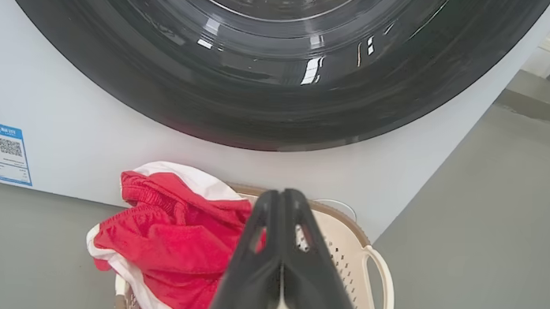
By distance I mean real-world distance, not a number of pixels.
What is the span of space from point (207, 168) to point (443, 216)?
54.4 cm

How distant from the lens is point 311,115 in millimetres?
407

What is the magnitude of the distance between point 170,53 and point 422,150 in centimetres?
32.4

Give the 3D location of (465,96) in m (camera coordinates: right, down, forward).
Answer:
(0.216, -0.065, 0.431)

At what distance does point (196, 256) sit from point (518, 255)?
2.295 ft

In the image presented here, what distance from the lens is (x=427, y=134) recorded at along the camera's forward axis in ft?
1.536

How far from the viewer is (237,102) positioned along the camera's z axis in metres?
0.399

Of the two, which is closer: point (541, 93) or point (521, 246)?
point (521, 246)

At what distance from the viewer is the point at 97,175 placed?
520mm

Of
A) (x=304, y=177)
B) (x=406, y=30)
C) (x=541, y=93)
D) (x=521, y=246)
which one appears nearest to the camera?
(x=406, y=30)

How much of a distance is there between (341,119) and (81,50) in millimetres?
261

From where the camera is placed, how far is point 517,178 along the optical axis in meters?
1.011

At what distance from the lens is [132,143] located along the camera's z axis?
1.576 feet

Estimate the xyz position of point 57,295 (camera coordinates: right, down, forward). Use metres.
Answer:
(-0.264, 0.172, 0.478)

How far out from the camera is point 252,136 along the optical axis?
1.403 ft

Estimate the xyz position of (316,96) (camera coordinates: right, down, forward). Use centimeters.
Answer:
(4.3, -5.9, 39.5)

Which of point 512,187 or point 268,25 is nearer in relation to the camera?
point 268,25

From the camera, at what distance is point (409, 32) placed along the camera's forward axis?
0.354 metres

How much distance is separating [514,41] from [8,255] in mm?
619

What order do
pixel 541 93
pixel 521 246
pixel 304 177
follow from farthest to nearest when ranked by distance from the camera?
1. pixel 541 93
2. pixel 521 246
3. pixel 304 177

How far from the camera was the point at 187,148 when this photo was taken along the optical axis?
485 millimetres

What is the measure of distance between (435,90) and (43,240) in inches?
20.44

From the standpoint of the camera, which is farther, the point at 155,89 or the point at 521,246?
the point at 521,246
